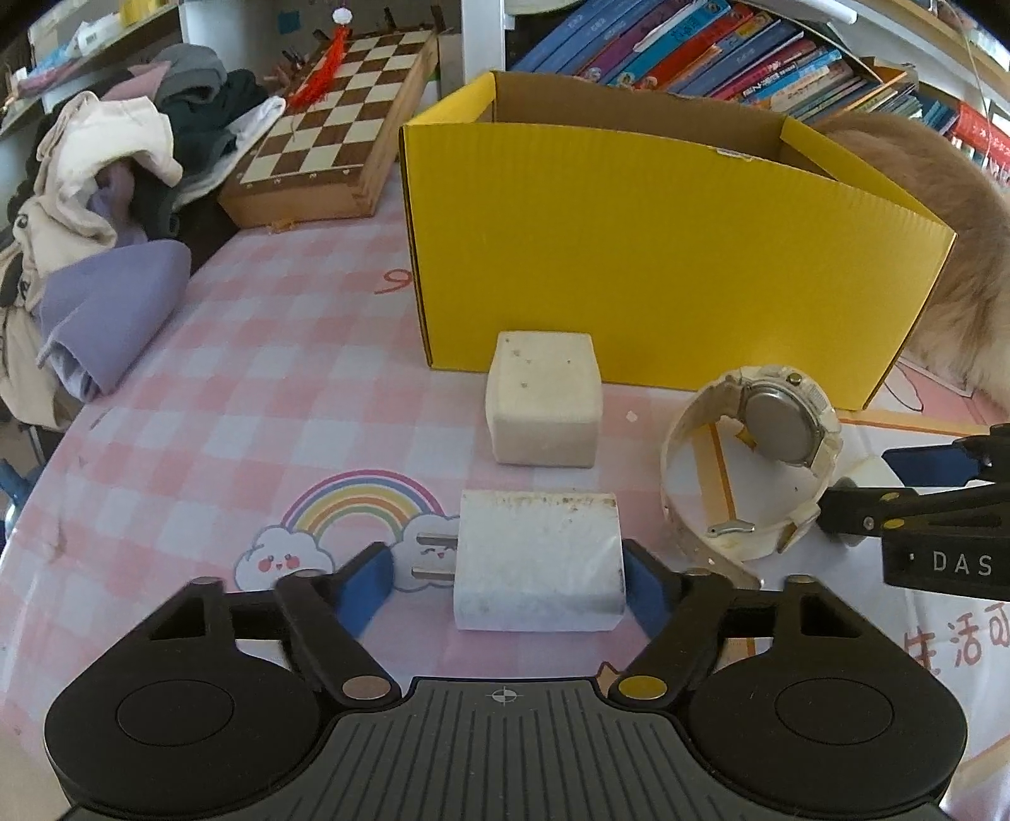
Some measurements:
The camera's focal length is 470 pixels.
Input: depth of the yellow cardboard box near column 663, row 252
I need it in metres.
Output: 0.163 metres
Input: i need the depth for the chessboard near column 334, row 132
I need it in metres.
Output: 0.329 metres
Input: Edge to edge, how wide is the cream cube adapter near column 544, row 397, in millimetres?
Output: 45 millimetres
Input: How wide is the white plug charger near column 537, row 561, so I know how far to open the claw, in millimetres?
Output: 49 millimetres
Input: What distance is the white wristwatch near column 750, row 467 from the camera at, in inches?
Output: 7.4 inches
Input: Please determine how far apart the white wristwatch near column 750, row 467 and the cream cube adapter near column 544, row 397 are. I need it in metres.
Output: 0.098 metres
